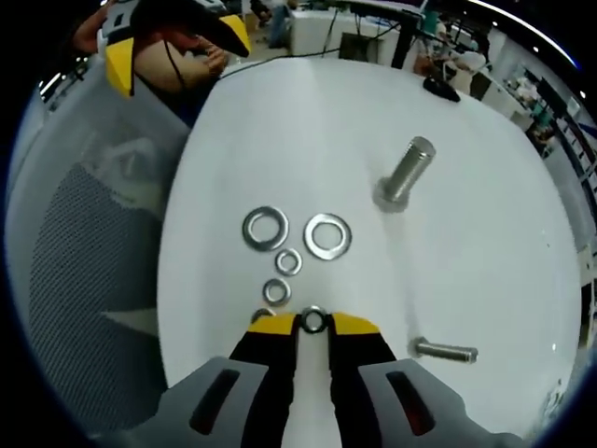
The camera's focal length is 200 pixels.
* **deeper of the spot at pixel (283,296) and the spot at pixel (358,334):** the spot at pixel (283,296)
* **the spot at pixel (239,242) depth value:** 14.3 centimeters
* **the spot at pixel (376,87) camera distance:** 26.0 centimeters
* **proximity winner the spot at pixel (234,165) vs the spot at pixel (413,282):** the spot at pixel (413,282)
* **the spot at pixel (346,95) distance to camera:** 23.6 centimeters
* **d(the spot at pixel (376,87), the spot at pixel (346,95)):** 8.2 centimeters
